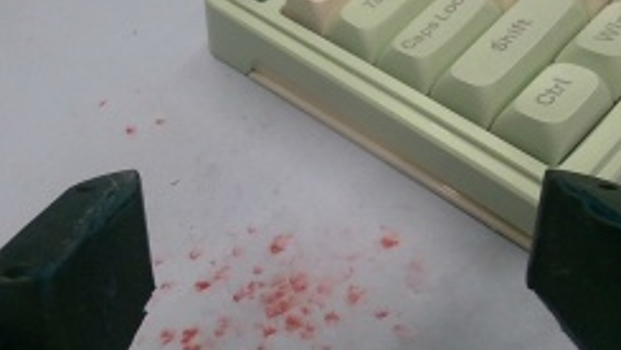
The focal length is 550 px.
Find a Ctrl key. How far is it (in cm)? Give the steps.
Pixel: (558, 107)
Endpoints: (521, 148), (594, 74)
Apparent size = sqrt((594 - 521)^2 + (148 - 74)^2) = 104 px
True size ≈ 2.3 cm
Depth = focal length * true size / apparent size = 550 * 2.3 / 104 = 12.2 cm
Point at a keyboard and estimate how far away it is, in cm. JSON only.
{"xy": [508, 57], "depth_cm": 13.2}
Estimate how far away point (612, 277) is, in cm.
8.3
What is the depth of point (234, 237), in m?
0.166
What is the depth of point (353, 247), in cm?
15.3
